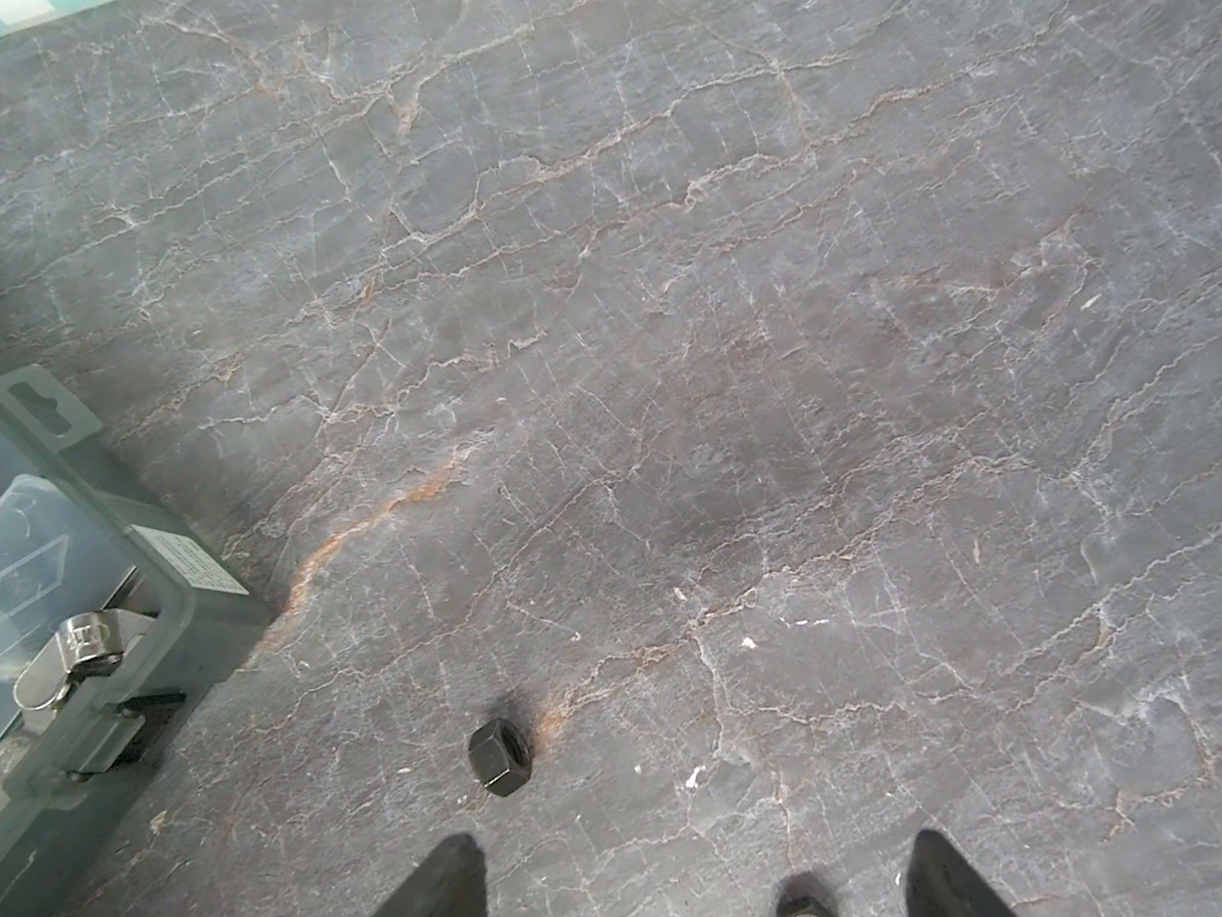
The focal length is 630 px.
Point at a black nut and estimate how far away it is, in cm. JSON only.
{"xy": [497, 745], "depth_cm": 20.5}
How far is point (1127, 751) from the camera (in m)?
0.204
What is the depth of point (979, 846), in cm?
20.3
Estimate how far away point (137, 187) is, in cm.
29.0
